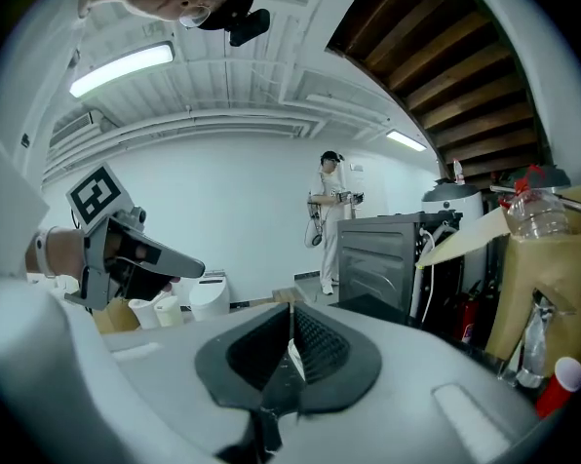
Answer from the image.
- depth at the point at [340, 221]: 0.88 metres
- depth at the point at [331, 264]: 1.76 metres
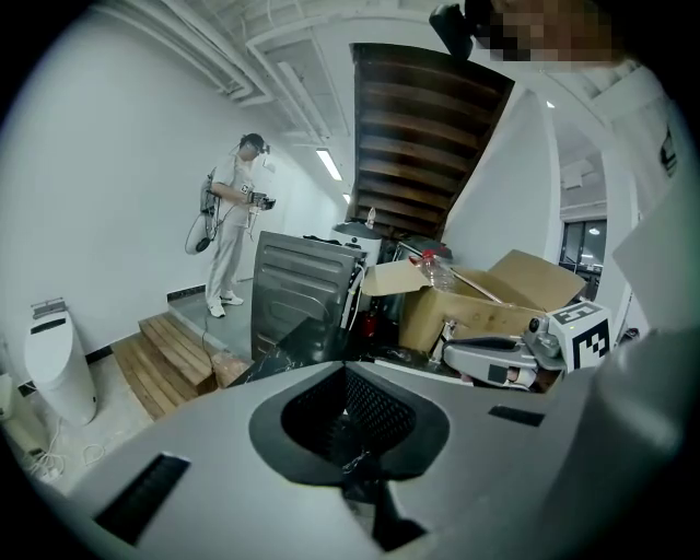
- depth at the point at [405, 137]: 1.34 metres
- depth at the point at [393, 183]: 1.91 metres
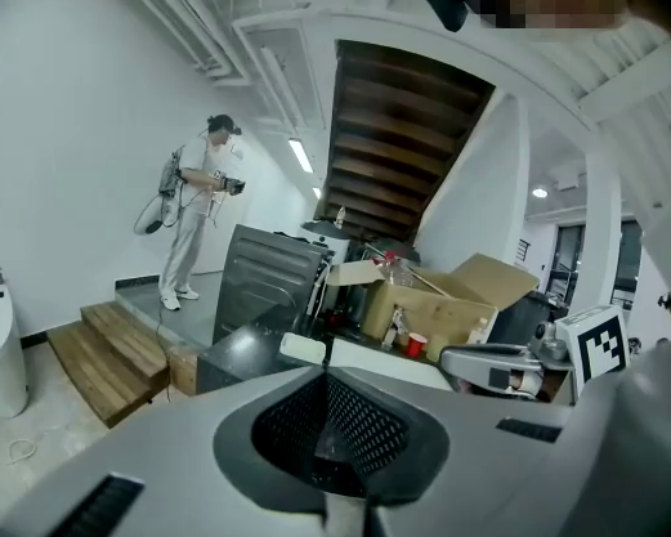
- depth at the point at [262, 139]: 2.74 metres
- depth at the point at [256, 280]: 0.98 metres
